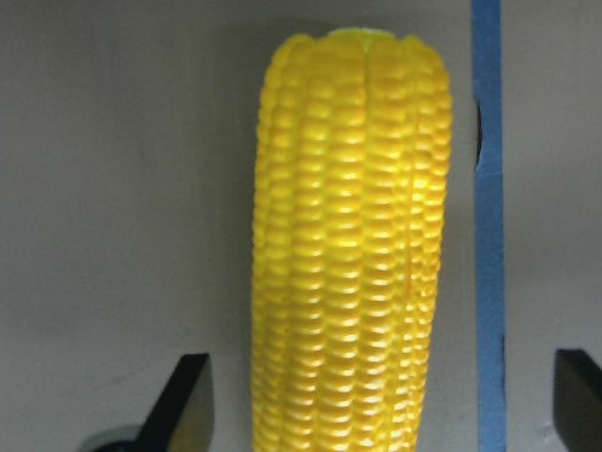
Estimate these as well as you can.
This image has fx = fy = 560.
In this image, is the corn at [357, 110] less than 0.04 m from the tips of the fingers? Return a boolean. False
